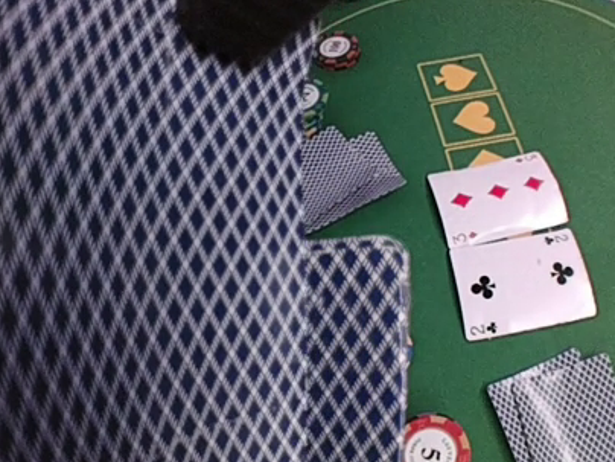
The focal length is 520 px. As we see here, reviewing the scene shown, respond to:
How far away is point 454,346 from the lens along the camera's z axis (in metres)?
0.29

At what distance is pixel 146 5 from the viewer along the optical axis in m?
0.06

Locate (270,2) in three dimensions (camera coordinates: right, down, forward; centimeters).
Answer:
(-0.5, -3.2, 6.8)

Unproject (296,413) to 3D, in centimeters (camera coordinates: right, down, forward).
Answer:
(-0.1, 2.7, 7.4)

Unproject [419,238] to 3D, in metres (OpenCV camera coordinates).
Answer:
(0.073, 0.005, 0.333)

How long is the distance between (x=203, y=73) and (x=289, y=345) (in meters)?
0.04

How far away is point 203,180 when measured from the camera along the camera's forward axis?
0.208 ft

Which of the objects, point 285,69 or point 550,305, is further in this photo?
point 550,305

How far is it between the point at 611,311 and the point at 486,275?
0.276 feet

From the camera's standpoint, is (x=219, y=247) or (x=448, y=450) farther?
(x=448, y=450)

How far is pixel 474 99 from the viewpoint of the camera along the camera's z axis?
1.242 feet

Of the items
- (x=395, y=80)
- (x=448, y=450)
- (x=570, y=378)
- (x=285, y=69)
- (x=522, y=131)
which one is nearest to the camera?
(x=285, y=69)

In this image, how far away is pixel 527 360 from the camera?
28.0 cm

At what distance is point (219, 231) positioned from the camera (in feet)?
0.21

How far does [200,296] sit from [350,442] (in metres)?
0.03

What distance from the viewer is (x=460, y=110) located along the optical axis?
1.233 ft

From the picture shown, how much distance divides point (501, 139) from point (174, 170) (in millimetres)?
340

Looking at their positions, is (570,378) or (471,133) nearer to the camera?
(570,378)

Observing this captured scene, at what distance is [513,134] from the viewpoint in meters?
0.35

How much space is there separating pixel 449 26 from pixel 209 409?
43.6 centimetres

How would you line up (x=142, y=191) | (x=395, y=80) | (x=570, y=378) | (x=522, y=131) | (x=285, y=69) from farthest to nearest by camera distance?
(x=395, y=80), (x=522, y=131), (x=570, y=378), (x=285, y=69), (x=142, y=191)

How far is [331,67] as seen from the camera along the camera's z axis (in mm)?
424

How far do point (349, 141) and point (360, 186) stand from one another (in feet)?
0.15
